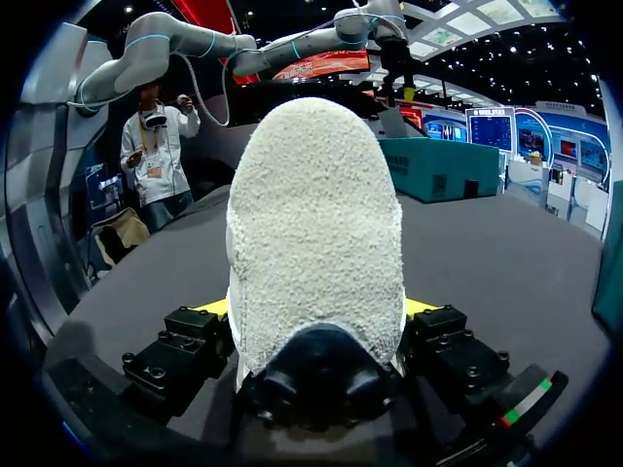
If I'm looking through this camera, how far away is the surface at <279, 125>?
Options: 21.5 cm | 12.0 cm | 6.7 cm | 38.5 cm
6.7 cm

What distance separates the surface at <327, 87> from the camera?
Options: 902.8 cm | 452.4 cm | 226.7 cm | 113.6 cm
226.7 cm

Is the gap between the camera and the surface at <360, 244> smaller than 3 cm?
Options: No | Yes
No

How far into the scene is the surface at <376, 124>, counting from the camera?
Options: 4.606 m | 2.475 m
2.475 m

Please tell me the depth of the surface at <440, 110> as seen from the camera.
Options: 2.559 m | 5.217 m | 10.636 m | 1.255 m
5.217 m

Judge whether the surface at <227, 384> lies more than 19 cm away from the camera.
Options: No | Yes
No

